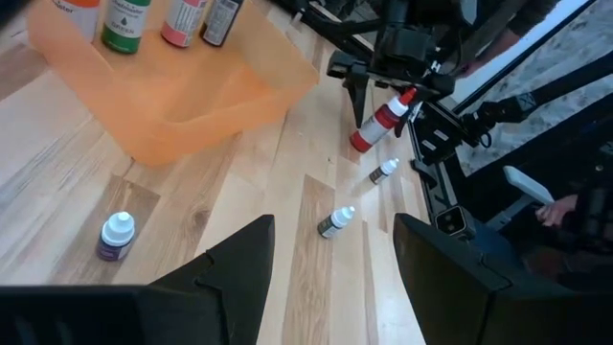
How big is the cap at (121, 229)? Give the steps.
Real span ≈ 1.9 cm
Opposite edges: (102, 229), (133, 229)
Span in the image = 133 − 102 = 31 px
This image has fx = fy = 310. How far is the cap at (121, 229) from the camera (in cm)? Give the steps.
Depth = focal length × real span / span in the image = 310 × 1.9 / 31 = 19.0 cm
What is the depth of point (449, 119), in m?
0.835
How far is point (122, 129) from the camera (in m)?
0.251
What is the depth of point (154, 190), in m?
0.263
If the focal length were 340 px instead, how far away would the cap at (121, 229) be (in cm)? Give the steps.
Depth = focal length × real span / span in the image = 340 × 1.9 / 31 = 20.8 cm
